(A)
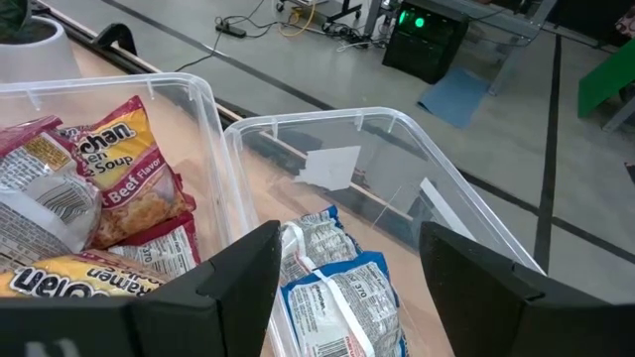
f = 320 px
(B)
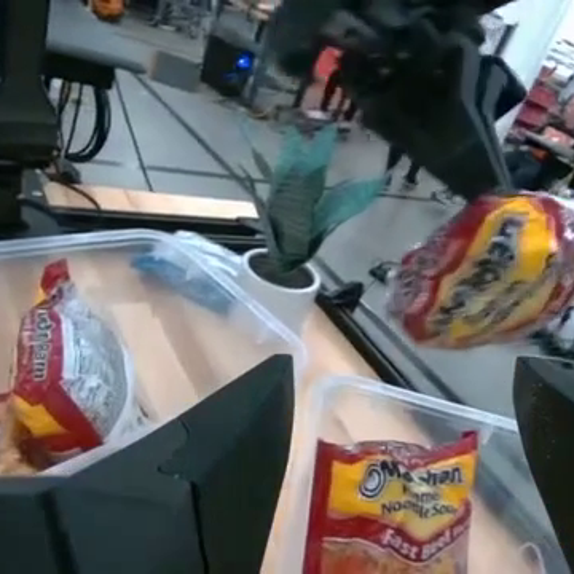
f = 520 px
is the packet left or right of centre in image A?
left
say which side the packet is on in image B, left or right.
right
